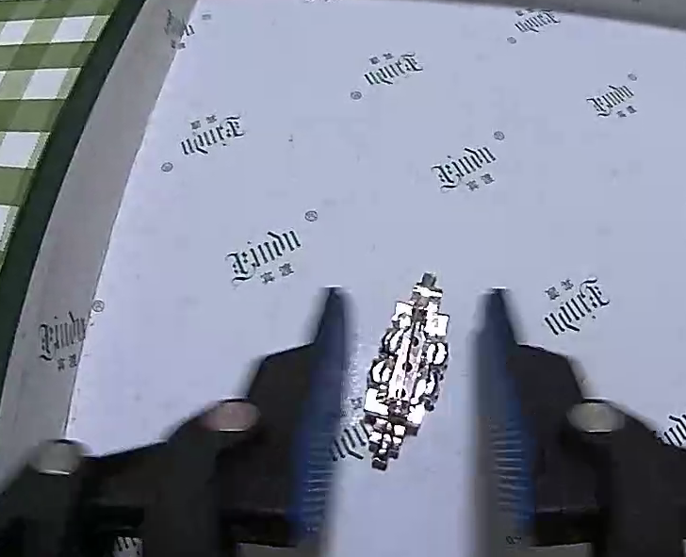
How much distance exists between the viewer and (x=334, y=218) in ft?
0.490

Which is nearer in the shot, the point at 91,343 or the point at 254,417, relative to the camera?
the point at 254,417

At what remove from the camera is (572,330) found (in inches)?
5.28

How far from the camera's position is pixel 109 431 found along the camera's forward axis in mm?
124

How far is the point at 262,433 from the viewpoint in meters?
0.082

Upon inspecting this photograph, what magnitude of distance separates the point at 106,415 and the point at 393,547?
0.069 m

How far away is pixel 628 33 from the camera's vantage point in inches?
7.13

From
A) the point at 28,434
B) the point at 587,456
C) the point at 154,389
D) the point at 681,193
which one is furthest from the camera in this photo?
the point at 681,193

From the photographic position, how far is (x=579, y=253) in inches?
5.63

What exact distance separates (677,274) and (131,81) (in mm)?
161

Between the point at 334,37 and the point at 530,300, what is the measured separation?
106 millimetres

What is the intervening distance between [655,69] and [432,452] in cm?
15.1

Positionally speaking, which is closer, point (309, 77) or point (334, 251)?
point (334, 251)

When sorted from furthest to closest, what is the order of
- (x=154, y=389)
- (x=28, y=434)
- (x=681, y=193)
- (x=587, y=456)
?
(x=681, y=193)
(x=154, y=389)
(x=28, y=434)
(x=587, y=456)

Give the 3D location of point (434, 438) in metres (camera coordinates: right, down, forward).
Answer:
(0.019, 0.036, 0.124)

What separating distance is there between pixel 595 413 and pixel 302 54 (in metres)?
0.143

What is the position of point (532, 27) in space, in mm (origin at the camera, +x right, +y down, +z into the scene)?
(66, -86, 181)

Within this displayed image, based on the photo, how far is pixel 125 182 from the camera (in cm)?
15.4

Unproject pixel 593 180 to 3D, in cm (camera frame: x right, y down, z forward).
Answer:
(7.1, -2.6, 15.3)

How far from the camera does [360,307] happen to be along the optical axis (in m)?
0.138

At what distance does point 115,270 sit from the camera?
0.143 meters

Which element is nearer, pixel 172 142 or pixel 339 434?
pixel 339 434

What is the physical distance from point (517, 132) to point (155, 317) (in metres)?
0.113
